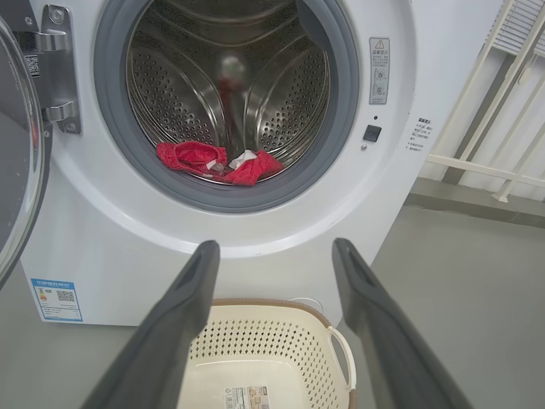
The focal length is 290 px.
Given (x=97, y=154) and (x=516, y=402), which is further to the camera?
(x=516, y=402)

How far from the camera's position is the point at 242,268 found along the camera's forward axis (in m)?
0.509

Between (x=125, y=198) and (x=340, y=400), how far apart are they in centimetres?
44.6

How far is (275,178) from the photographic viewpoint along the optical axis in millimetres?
484

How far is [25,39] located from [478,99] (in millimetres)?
1677

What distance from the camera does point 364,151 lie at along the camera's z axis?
0.439 metres

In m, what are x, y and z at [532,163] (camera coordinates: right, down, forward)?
(1.384, -0.220, 1.498)

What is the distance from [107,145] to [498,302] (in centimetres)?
113.4

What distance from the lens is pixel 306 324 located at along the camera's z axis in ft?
1.796

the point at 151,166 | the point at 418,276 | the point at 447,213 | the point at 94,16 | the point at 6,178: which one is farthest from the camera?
the point at 447,213

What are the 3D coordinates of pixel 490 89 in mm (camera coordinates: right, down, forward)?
(1032, -547, 1336)

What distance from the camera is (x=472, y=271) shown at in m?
1.012

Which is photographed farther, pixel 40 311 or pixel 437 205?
pixel 437 205

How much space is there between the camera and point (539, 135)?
4.572ft

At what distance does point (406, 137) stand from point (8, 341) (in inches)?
29.77

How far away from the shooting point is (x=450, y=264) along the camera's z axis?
1.022 metres

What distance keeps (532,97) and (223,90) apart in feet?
4.926

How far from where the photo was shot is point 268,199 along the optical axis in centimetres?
46.1

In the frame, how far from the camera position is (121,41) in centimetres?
32.4

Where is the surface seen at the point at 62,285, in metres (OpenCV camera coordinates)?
(-0.354, 0.136, 0.481)

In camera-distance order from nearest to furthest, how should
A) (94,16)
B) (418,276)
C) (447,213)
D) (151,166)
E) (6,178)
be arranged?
(6,178) < (94,16) < (151,166) < (418,276) < (447,213)

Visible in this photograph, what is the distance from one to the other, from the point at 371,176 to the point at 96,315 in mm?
545

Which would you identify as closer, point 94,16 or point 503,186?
point 94,16
